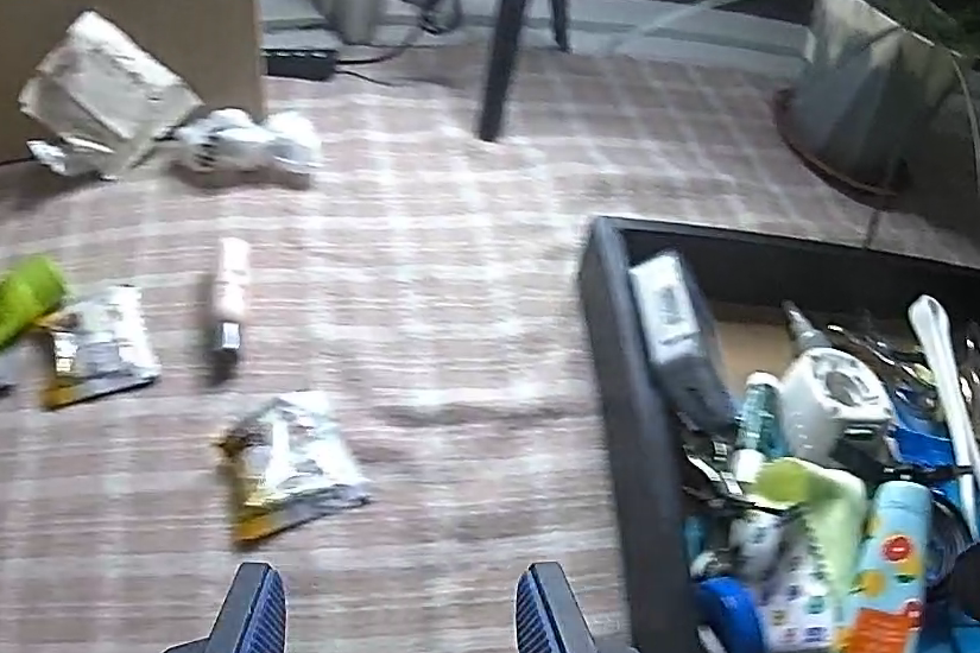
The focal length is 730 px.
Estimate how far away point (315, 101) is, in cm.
47.4
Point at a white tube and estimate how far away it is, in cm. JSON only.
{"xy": [231, 299], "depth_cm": 35.4}
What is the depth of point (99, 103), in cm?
39.0
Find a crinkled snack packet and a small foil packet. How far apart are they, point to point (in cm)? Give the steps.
Crinkled snack packet: pixel (296, 466), depth ~ 32.2 cm
Small foil packet: pixel (100, 347), depth ~ 34.2 cm
Difference across the image ~ 11.7 cm
Depth difference = 34.2 - 32.2 = 2.0 cm
Distance = sqrt(difference across the image**2 + depth difference**2) = sqrt(11.7**2 + 2.0**2) = 11.9 cm
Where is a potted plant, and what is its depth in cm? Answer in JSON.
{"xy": [866, 74], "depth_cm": 39.8}
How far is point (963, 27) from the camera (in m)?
0.382
